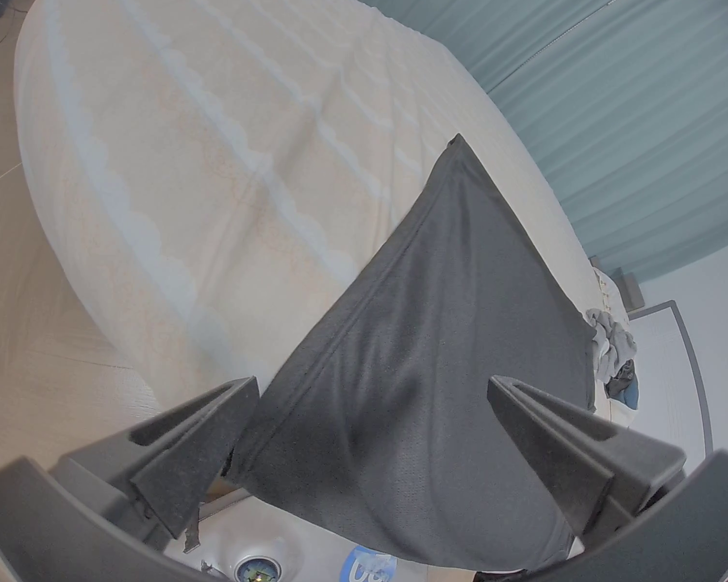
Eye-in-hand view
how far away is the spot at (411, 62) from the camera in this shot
It's roughly 38.4 cm from the lens.
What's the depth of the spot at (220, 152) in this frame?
Around 11.9 cm.
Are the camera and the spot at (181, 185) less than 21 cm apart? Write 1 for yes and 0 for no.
1
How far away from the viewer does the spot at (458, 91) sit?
About 53.5 cm.
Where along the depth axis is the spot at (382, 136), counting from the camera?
About 21.5 cm from the camera.
